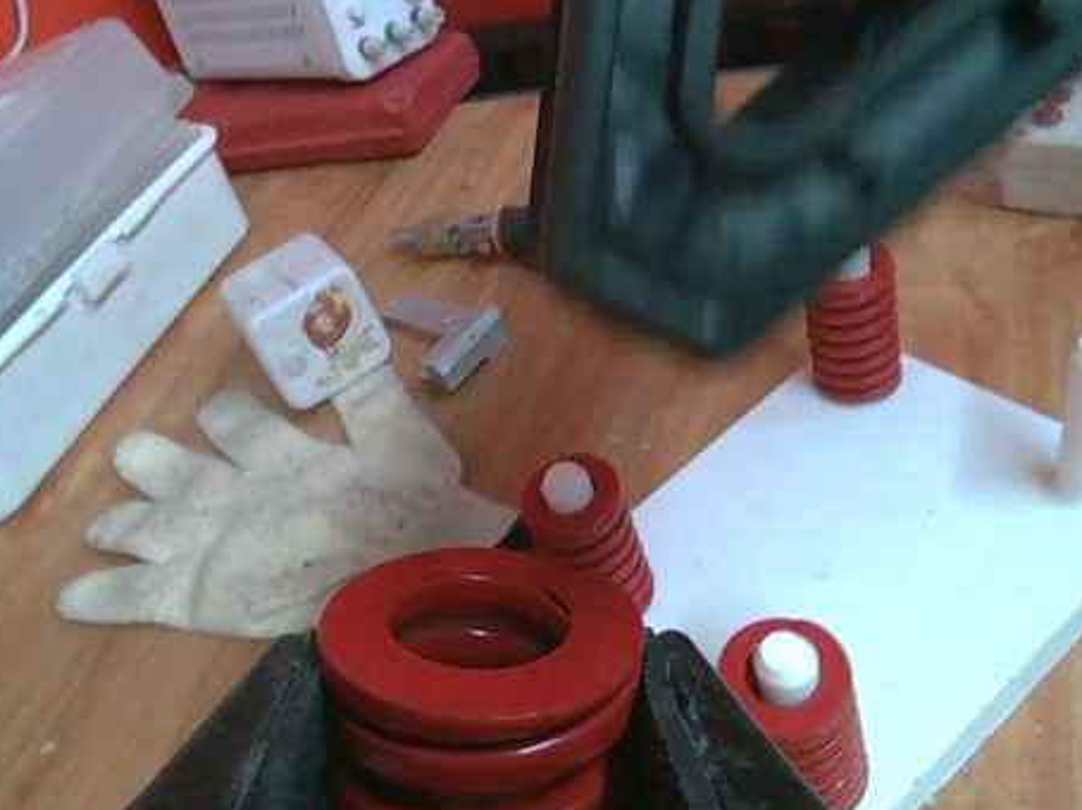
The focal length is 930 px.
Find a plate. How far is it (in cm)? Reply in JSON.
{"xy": [961, 530], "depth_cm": 27.7}
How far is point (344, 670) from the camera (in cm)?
7.5
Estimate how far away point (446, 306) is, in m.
0.46
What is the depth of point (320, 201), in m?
0.60
